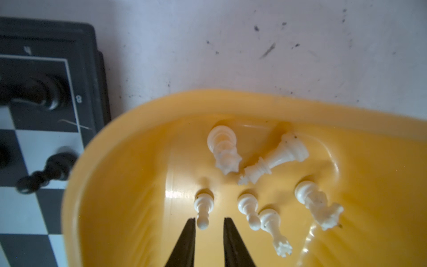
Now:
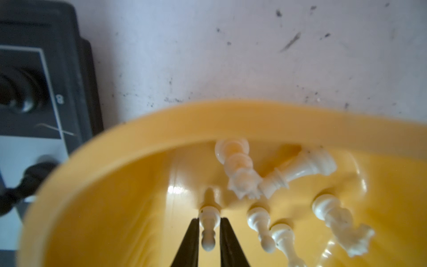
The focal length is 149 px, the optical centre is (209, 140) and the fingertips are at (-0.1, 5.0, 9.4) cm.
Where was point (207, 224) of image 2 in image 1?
[202, 208]
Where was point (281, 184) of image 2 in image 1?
[264, 170]
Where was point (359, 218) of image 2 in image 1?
[333, 200]
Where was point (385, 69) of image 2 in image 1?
[347, 72]
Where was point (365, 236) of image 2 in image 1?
[336, 211]
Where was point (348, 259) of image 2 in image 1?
[326, 236]
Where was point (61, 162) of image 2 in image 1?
[77, 152]
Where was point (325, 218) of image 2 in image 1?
[305, 201]
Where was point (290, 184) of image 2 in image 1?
[272, 170]
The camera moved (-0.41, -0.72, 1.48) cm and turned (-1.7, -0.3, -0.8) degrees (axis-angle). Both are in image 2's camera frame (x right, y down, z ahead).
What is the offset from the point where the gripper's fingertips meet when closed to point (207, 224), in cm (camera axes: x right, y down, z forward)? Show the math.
Match in image 1: (202, 208)
Lens distortion: small
Without the rotation = (202, 208) rotated by (1.7, 0.3, 0.8) degrees = (202, 203)
Shift in y = 203 - 224 = -21 px
Pixels from centre = 203 - 140 = 63 px
Depth = (focal length * move down - pixels from centre * move ahead) / shift = (149 * (-0.72) - 63 * 1.48) / (-21) = (-107.28 - 93.24) / (-21) = -200.52 / (-21) = 9.5 cm
Right of the camera: about -0.1 cm
Down from the camera: about 5.0 cm
Offset = (right, down, depth) - fingertips = (-0.1, 5.0, 9.5) - (-0.1, 5.0, 9.4) = (0.0, 0.0, 0.1) cm
Between the fingers? yes
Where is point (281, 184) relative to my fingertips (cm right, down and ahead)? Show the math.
Match in image 1: (264, 170)
Lens distortion: small
Without the rotation = (264, 170) rotated by (1.7, 0.3, 0.8) degrees = (264, 166)
Shift in y = 166 - 184 = -18 px
Pixels from centre = 166 - 140 = 26 px
Depth = (focal length * move down - pixels from centre * move ahead) / shift = (149 * (-0.72) - 26 * 1.48) / (-18) = (-107.28 - 38.48) / (-18) = -145.76 / (-18) = 8.1 cm
Right of the camera: about 3.9 cm
Down from the camera: about 2.2 cm
Offset = (right, down, depth) - fingertips = (3.9, 2.2, 8.1) - (-0.1, 5.0, 9.4) = (4.0, -2.8, -1.3) cm
Between the fingers? no
